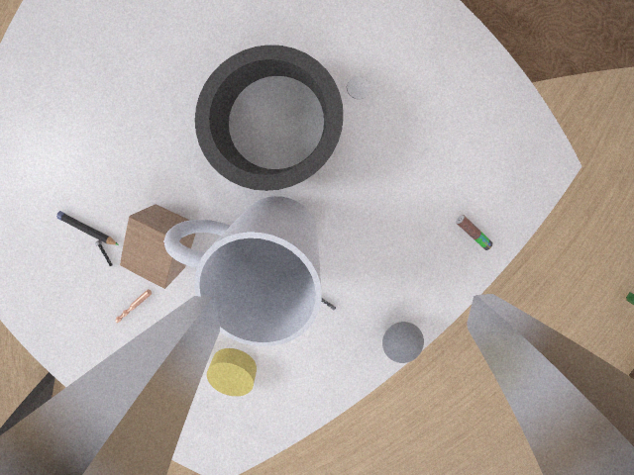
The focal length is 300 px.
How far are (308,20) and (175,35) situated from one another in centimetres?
11.3

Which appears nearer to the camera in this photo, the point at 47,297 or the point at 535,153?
the point at 535,153

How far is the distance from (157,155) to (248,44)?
121 millimetres

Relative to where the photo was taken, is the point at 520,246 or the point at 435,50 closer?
the point at 435,50

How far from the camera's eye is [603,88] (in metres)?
0.73

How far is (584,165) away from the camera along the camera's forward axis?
0.83 metres

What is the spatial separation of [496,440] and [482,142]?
2.00 meters

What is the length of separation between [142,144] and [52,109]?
0.13 metres

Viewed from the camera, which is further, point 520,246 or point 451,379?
point 451,379

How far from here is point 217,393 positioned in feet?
1.00

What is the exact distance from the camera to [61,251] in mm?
250

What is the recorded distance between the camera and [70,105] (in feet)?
0.67

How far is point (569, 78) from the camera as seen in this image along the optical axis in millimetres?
733

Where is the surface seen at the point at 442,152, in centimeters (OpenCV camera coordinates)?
(10.5, -7.1, 23.0)

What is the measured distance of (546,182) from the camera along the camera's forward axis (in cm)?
23.7

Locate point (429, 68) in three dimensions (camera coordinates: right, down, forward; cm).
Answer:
(9.3, -14.0, 20.8)

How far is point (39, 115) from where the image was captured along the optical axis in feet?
0.67
